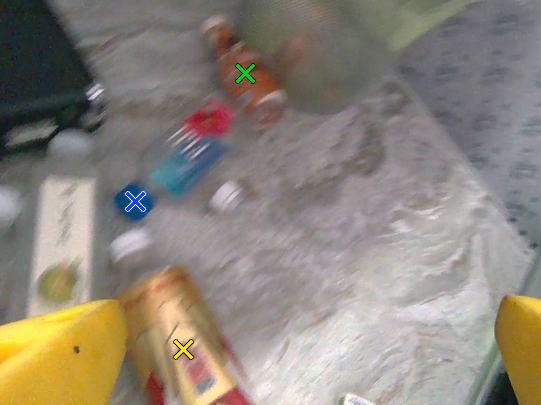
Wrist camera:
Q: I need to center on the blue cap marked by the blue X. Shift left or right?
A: Left
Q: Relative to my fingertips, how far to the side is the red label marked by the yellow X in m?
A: Left: 0.089 m
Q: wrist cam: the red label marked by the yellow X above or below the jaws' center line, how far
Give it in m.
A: Down: 0.149 m
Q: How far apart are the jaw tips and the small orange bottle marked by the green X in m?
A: 0.374 m
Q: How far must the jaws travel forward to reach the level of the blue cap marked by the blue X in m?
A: 0.206 m
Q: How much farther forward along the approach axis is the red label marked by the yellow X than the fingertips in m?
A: 0.113 m
